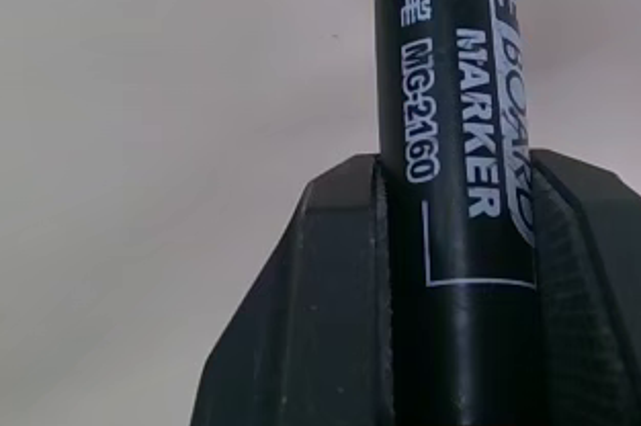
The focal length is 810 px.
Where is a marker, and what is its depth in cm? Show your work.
Pixel: (451, 87)
Endpoints: (378, 67), (521, 59)
Span in the image = √((521 - 378)² + (67 - 59)²) = 143 px
Physical span ≈ 1.6 cm
Depth = focal length · physical span / span in the image = 810 · 1.6 / 143 = 9.1 cm
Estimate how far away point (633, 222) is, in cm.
7.4
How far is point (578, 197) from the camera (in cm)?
7.7
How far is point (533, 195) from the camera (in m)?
0.09
